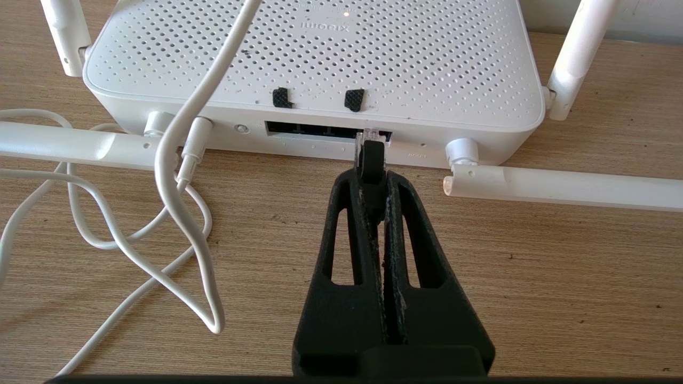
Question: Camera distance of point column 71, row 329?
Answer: Approx. 15.4 cm

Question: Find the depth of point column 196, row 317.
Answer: Approx. 15.9 cm

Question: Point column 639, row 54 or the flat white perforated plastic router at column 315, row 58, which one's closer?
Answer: The flat white perforated plastic router at column 315, row 58

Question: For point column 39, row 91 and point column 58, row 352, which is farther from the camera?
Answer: Point column 39, row 91

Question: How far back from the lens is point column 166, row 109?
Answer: Approx. 16.9 cm

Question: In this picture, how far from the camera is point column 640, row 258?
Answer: Approx. 17.9 cm

